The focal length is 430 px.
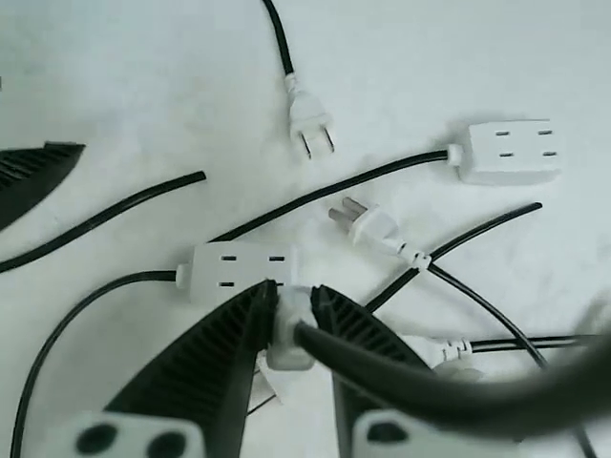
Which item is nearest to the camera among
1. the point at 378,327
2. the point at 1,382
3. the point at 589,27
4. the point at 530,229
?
the point at 378,327

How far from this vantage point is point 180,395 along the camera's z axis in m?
0.084

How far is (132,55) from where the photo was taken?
0.245 meters

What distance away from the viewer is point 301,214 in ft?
0.730

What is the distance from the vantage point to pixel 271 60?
249 millimetres

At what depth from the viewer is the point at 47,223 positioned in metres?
0.214

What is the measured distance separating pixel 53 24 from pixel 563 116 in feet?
0.982

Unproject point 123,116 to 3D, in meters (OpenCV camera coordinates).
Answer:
(-0.103, -0.061, 0.234)

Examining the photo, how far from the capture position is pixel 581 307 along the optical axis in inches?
8.54

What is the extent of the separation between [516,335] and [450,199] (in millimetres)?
74

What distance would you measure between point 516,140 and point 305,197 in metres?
0.110

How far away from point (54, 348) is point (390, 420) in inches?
7.13

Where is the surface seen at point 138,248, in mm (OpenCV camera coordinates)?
(-86, 9, 213)

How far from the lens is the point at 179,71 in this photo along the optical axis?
244 mm

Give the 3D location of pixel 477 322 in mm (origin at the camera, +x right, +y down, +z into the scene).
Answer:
(80, 46, 212)

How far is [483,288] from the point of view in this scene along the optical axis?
8.53 inches

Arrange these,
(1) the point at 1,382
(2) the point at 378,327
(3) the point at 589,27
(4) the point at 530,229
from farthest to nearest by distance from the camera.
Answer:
(3) the point at 589,27, (4) the point at 530,229, (1) the point at 1,382, (2) the point at 378,327

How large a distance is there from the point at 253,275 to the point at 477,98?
0.163 meters

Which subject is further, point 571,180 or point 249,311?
point 571,180

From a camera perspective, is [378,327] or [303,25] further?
[303,25]

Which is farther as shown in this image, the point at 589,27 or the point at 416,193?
the point at 589,27

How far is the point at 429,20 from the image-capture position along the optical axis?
26.3cm

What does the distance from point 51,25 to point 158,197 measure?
129mm
